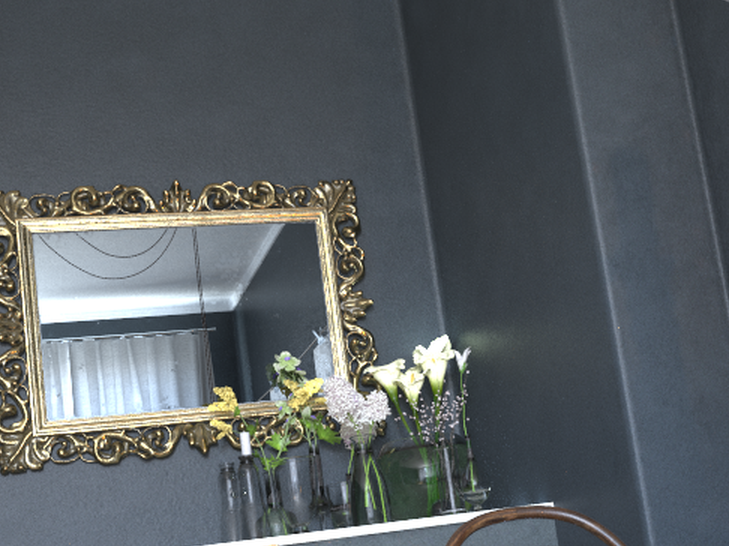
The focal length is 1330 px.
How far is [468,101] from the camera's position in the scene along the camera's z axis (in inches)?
144

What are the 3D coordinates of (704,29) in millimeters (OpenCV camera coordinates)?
(772, -555, 2999)

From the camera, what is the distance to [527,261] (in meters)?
3.31

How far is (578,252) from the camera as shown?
9.88ft

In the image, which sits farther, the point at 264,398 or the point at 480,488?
the point at 264,398

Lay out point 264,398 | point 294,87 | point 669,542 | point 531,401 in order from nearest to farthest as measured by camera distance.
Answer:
point 669,542 → point 531,401 → point 264,398 → point 294,87

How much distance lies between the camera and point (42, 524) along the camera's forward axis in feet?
11.6

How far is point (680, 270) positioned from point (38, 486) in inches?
69.6

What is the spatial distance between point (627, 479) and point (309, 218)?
144cm

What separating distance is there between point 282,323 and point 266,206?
0.35m

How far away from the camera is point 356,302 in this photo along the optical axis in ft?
12.7

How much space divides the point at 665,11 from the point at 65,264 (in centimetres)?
174

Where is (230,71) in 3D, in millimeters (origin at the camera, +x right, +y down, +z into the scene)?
(-392, -593, 4007)

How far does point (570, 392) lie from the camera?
122 inches

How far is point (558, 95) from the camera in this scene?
10.1ft

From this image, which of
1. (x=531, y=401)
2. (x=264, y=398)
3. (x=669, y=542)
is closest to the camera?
(x=669, y=542)

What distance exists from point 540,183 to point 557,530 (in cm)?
85

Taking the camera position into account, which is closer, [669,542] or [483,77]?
[669,542]

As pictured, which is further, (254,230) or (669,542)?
(254,230)

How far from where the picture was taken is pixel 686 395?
2858 millimetres

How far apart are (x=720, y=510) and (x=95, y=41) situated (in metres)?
2.24

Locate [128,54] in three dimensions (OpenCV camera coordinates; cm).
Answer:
(-68, -63, 394)

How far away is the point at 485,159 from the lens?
11.7ft
